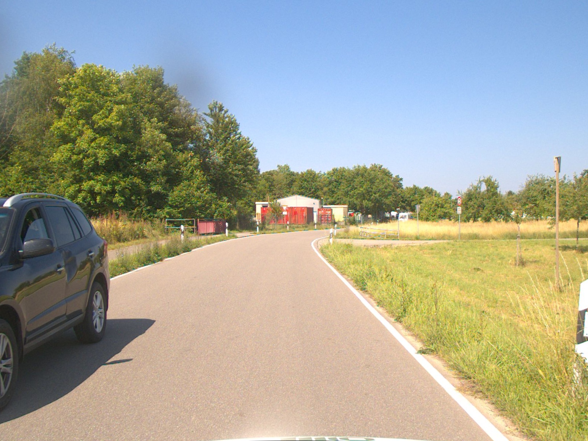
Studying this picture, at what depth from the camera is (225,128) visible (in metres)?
63.0

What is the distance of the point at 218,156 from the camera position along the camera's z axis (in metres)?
59.2

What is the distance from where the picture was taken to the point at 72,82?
145 ft

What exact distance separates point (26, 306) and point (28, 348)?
0.42 m

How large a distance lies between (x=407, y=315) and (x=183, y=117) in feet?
164

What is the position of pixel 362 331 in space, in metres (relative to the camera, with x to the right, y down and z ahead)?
(0.95, 1.45, 8.17)

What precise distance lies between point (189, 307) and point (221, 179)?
5128 cm

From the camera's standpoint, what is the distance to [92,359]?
654cm

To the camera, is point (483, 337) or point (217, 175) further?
point (217, 175)

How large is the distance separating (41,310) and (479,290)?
13.0m

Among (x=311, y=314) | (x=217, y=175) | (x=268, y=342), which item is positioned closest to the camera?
(x=268, y=342)

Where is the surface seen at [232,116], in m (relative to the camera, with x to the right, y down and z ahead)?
(-6.55, -10.61, 63.56)

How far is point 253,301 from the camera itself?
35.1 ft

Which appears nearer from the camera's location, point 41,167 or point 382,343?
point 382,343

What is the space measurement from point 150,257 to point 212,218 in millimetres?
27648

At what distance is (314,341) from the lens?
7.37 m

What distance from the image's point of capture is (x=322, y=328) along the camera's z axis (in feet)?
27.3

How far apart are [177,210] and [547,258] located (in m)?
27.1

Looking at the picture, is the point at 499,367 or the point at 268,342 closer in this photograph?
the point at 499,367

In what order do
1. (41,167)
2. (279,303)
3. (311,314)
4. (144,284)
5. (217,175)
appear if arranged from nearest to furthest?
(311,314)
(279,303)
(144,284)
(41,167)
(217,175)

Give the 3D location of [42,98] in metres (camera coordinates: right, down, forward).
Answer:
(-20.54, -9.49, 48.40)

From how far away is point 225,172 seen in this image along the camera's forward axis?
60.2 metres

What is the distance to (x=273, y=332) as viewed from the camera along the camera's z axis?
790 centimetres
